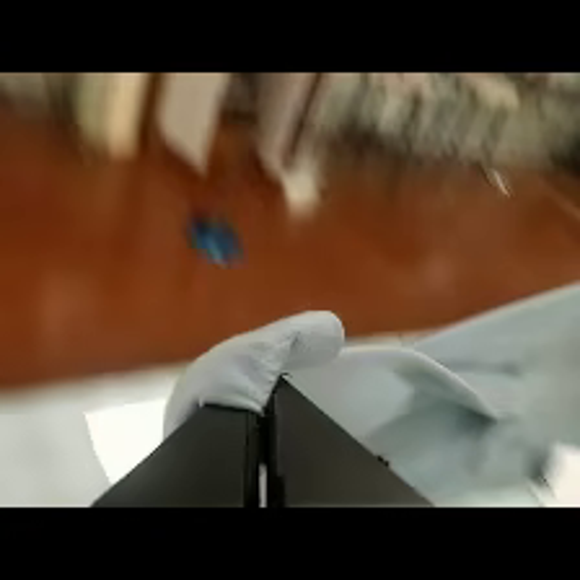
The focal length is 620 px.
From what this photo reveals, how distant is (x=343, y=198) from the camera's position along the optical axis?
149.8 cm

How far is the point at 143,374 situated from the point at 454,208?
45.01 inches

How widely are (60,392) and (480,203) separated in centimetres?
139.5

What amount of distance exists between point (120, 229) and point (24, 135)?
30.2cm

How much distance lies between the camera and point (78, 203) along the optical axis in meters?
1.089

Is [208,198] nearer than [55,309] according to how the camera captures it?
No

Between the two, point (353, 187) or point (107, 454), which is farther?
point (353, 187)

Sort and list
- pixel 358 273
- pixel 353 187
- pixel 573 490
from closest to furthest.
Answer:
pixel 573 490
pixel 358 273
pixel 353 187

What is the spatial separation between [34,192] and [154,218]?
20.7 centimetres

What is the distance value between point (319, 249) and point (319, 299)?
168 mm

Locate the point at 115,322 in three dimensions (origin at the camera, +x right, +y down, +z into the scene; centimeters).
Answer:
(-22.6, 3.3, 90.8)

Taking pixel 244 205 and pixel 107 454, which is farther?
pixel 244 205

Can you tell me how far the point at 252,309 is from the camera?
104.6 cm

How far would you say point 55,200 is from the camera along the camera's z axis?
1070mm

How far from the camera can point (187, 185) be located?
1.274m

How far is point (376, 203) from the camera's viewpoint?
1544 millimetres

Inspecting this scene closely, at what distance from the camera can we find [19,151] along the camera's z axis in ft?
3.742

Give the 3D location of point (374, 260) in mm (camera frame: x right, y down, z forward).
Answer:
(221, -85, 1326)

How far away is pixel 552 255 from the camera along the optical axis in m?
1.714

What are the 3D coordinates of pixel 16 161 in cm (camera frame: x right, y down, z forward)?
(-45.3, -24.7, 111.2)

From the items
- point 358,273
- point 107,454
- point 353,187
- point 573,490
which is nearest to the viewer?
point 107,454

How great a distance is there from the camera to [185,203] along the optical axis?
1215mm

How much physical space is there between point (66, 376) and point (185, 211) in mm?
486
